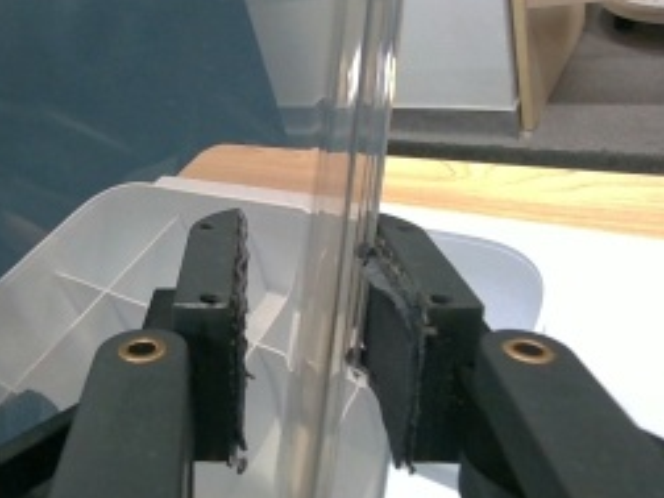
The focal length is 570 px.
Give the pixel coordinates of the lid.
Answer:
(93, 106)

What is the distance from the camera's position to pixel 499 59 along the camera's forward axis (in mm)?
1400

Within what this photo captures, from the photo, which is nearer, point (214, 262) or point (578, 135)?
point (214, 262)

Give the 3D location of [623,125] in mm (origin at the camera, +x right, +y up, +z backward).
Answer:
(666, 289, -1413)

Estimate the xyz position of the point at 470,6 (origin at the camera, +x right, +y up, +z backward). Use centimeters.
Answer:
(31.1, 55.5, -133.5)

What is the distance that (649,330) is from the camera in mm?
308

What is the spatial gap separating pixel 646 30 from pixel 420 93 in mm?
687

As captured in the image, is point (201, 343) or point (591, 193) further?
point (591, 193)

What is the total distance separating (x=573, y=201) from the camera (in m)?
0.412

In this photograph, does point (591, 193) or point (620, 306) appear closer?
point (620, 306)

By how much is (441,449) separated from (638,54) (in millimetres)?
1822

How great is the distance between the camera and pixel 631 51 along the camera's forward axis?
1.644 m

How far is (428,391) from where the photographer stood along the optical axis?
8.0cm

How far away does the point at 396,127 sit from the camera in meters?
1.648

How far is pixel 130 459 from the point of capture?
5.1cm

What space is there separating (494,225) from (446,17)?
112.8 centimetres

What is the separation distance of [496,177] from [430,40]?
1.090m

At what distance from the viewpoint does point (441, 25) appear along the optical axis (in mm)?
1395
